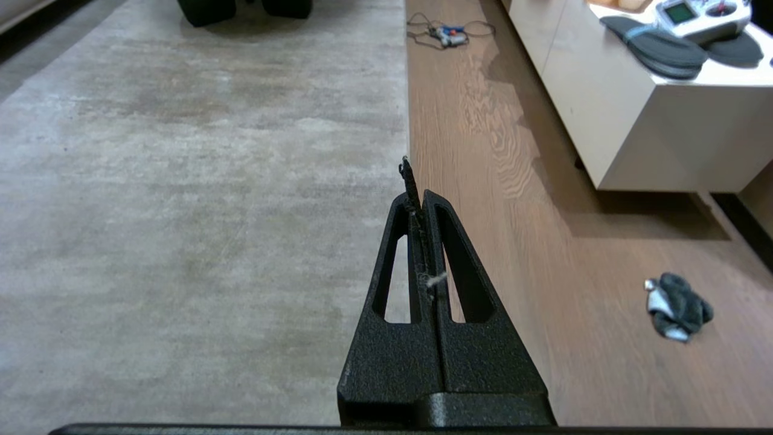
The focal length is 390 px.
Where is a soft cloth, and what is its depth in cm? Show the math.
Pixel: (680, 310)
Edges: (653, 324), (691, 287)
Size in the image = sqrt((691 - 653)^2 + (324 - 287)^2) = 53 px
Actual size: about 11.3 cm
Depth = focal length * actual size / size in the image = 390 * 11.3 / 53 = 83.2 cm
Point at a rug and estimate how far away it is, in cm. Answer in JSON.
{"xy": [205, 142], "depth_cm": 123.9}
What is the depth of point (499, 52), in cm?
174.4
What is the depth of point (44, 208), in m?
1.038
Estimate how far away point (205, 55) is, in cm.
161.7
